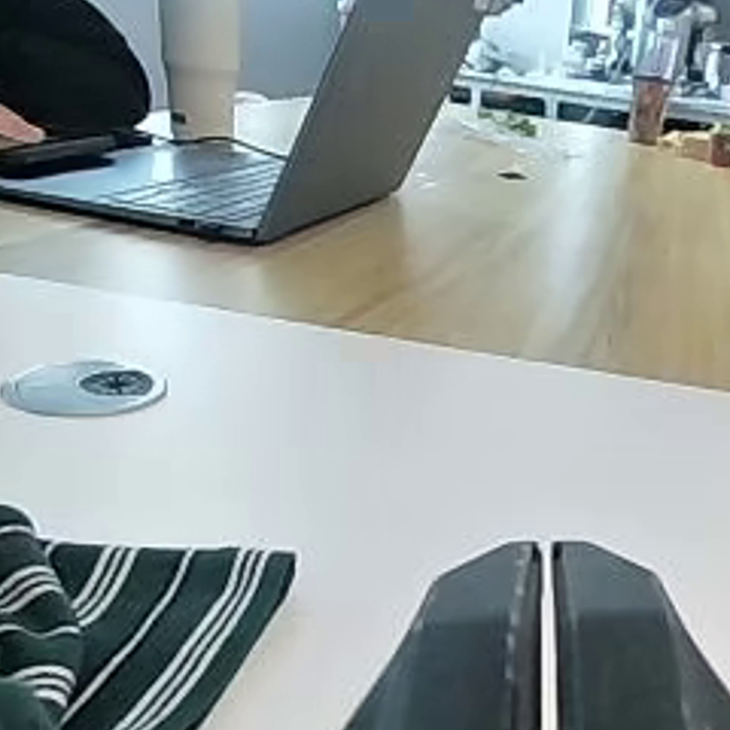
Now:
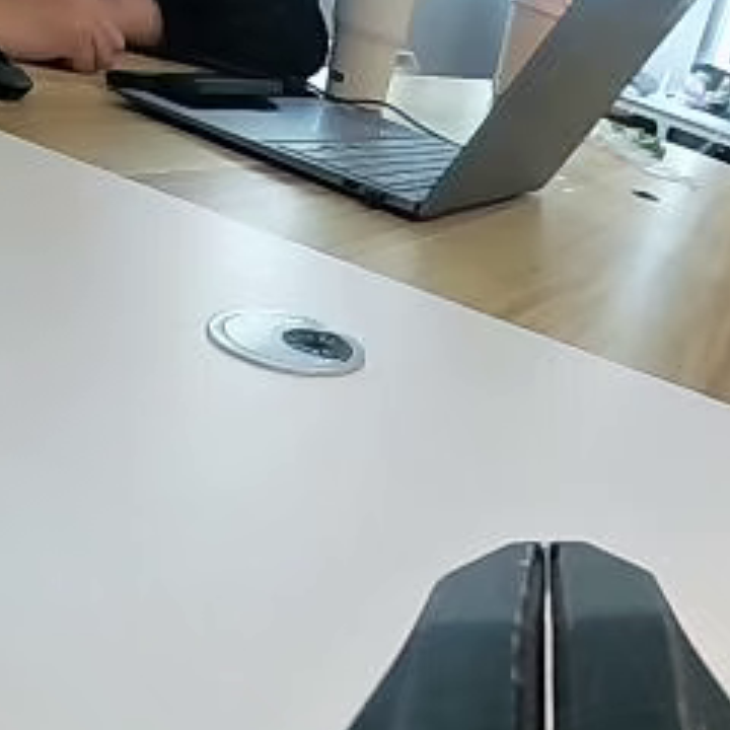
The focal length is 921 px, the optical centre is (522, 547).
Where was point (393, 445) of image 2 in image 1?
[195, 468]
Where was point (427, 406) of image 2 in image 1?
[237, 424]
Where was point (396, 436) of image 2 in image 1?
[200, 459]
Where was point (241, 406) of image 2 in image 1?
[36, 459]
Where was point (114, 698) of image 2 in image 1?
out of view
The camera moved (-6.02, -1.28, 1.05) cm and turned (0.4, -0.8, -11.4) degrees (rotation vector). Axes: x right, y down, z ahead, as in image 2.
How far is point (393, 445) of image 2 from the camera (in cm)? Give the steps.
Match in image 1: (195, 468)
Lens distortion: small
Without the rotation = (195, 468) rotated by (-0.4, 0.8, 11.4) degrees = (231, 413)
Parallax in x = 231 − 393 = -162 px
Pixels from centre = 231 − 522 = -291 px
Depth = (focal length × move right − pixels from centre × move ahead) ÷ parallax = (921 × (-6.02) − (-291) × 1.05) ÷ (-162) = (-5544.42 − (-305.55)) ÷ (-162) = -5238.87 ÷ (-162) = 32.3 cm
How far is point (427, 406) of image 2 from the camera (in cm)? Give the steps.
Match in image 1: (237, 424)
Lens distortion: small
Without the rotation = (237, 424) rotated by (-0.4, 0.8, 11.4) degrees = (280, 379)
Parallax in x = 280 − 427 = -147 px
Pixels from centre = 280 − 522 = -242 px
Depth = (focal length × move right − pixels from centre × move ahead) ÷ parallax = (921 × (-6.02) − (-242) × 1.05) ÷ (-147) = (-5544.42 − (-254.1)) ÷ (-147) = -5290.32 ÷ (-147) = 36.0 cm
